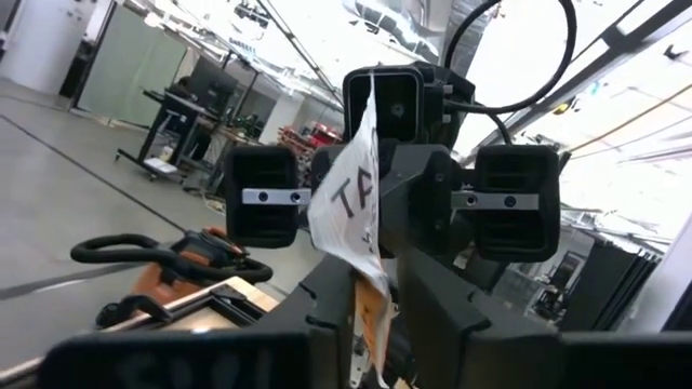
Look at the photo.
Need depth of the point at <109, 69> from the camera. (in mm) 4587
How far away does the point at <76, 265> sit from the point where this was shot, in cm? 201.0
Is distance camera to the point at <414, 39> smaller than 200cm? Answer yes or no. No
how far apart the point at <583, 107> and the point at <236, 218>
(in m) 4.507
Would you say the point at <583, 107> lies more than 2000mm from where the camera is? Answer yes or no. Yes
